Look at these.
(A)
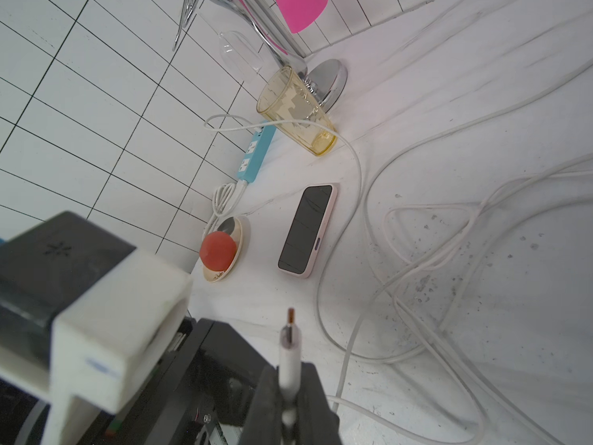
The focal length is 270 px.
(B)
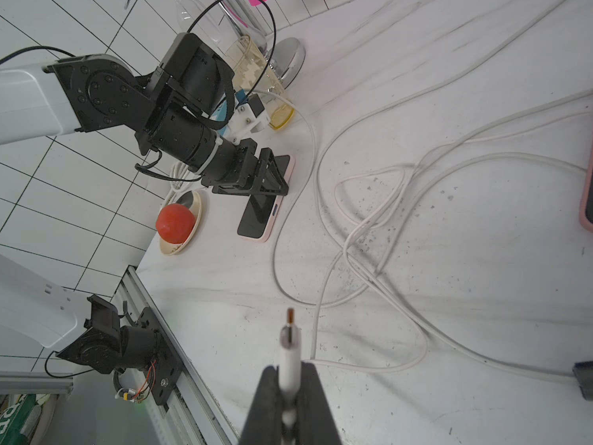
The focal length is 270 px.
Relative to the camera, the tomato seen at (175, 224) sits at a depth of 545 millimetres.
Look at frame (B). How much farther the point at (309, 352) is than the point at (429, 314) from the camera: 57 millimetres.
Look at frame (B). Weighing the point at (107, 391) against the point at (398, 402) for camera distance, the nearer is the point at (398, 402).
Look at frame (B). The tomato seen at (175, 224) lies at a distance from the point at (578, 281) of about 576 millimetres.
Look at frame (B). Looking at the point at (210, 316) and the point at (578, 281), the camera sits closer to the point at (578, 281).
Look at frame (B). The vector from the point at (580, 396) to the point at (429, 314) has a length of 100 millimetres.
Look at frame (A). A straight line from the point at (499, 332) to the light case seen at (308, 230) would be 270 millimetres long.
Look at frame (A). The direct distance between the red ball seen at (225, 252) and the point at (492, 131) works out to 475 millimetres.
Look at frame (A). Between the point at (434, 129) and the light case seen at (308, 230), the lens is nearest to the point at (434, 129).
